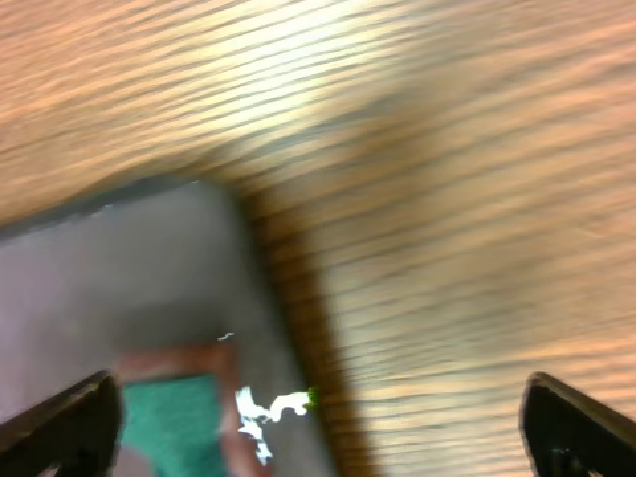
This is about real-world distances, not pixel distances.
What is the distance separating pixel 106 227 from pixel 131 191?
0.019 m

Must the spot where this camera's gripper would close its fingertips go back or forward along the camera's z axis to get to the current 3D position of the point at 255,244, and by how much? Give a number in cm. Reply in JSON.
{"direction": "forward", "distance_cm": 8.5}

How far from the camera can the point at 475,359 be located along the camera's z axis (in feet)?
0.620

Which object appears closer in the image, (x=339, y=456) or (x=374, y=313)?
(x=374, y=313)

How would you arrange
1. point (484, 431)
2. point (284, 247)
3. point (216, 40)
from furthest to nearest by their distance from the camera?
point (484, 431), point (284, 247), point (216, 40)

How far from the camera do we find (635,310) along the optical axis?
17.6 cm

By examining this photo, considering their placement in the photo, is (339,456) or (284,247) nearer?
(284,247)

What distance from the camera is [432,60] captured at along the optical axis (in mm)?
153

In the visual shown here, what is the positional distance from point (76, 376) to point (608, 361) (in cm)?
24.3

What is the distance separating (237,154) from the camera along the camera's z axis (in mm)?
169

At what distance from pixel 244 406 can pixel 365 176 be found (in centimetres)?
12.1

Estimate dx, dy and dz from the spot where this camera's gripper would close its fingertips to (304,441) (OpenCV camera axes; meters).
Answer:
(-0.007, 0.063, 0.112)

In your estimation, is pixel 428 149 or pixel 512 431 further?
pixel 512 431

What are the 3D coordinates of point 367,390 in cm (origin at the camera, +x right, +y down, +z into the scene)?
(2.3, 7.0, 19.8)

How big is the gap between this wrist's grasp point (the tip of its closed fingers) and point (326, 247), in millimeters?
89

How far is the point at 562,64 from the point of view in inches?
5.90

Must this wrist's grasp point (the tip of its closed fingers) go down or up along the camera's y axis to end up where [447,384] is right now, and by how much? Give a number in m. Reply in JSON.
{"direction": "down", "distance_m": 0.032}

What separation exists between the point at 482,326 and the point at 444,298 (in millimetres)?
21

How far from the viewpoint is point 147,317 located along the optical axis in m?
0.191

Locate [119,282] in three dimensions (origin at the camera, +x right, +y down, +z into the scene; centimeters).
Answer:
(-8.6, 1.9, 18.6)

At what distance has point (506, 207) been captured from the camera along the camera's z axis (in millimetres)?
167

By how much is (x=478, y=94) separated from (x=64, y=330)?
20.3 centimetres

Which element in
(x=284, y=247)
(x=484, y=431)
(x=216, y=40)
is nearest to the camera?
(x=216, y=40)

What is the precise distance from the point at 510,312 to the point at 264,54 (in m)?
0.143

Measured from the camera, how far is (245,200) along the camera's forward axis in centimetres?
17.5

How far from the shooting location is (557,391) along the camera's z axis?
83mm

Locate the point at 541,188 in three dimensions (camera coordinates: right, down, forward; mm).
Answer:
(86, -19, 164)
